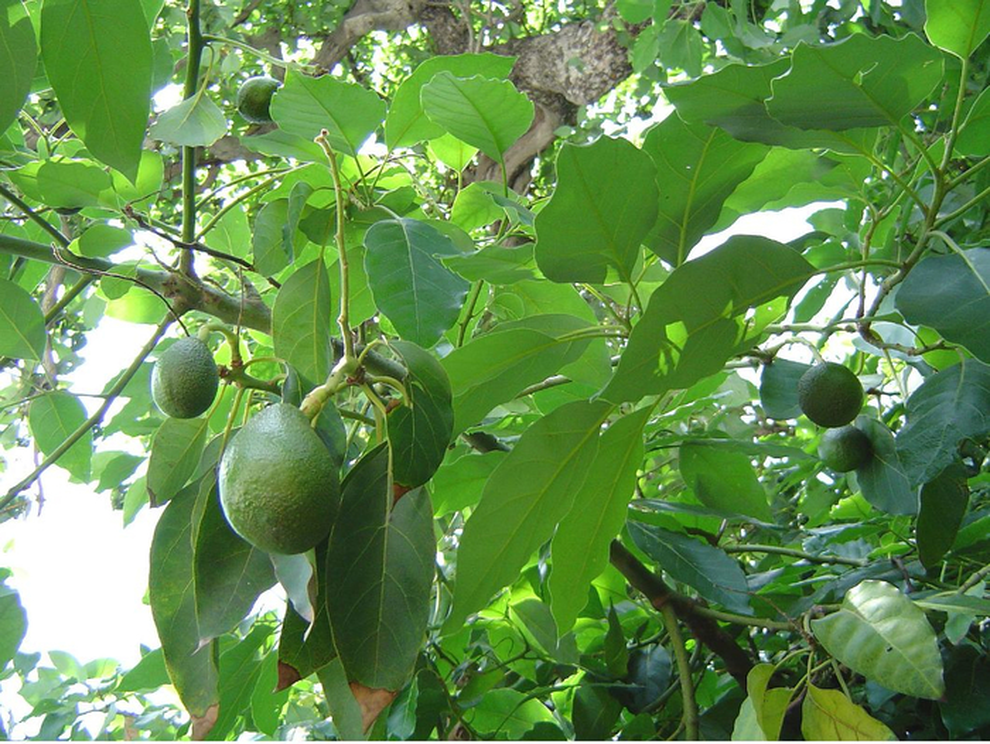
How wide does the green avocado fruit at 279,483 measure?
73mm
Quick check: the green leaf at 381,576 wider than 40mm? Yes or no?
yes
Estimate the actual length of the green leaf at 381,576.
161mm
What's the distance from my viewpoint to the green avocado fruit at 279,483?
843mm
